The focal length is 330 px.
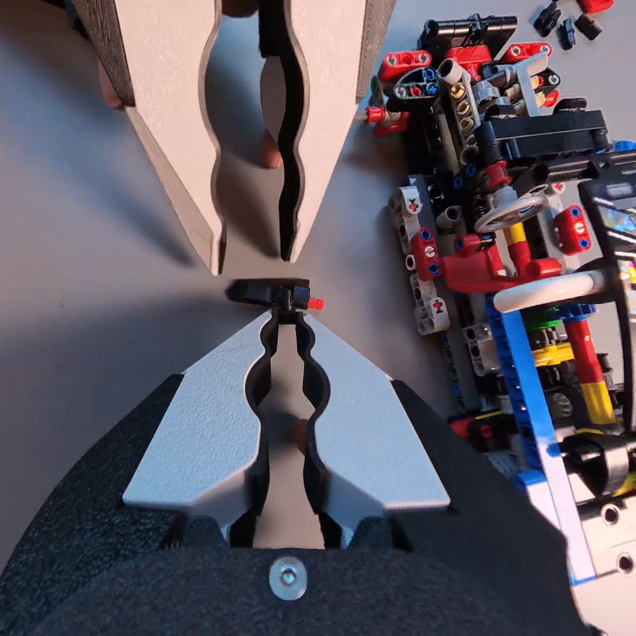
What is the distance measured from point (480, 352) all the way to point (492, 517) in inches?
4.05

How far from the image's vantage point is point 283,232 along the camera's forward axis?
14.9cm

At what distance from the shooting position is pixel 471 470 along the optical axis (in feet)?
0.231

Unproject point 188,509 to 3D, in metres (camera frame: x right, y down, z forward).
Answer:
(-0.025, 0.036, 0.058)

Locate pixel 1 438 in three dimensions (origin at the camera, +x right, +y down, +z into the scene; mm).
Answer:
(-132, 51, 124)

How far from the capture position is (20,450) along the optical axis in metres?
0.124

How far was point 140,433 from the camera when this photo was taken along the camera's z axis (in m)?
0.072

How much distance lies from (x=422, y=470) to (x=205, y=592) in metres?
0.047

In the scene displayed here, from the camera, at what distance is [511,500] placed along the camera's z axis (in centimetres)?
6.5

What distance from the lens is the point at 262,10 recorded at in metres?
0.118

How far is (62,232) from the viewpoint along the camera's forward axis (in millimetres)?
146

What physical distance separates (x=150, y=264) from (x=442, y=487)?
0.146m

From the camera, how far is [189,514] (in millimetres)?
58

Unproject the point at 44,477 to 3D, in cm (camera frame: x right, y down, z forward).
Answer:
(-11.5, 6.7, 12.4)

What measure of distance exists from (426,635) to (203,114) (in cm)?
13.0

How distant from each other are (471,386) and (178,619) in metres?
0.150

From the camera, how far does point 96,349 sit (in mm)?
139

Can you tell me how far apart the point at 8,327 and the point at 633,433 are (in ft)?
0.805
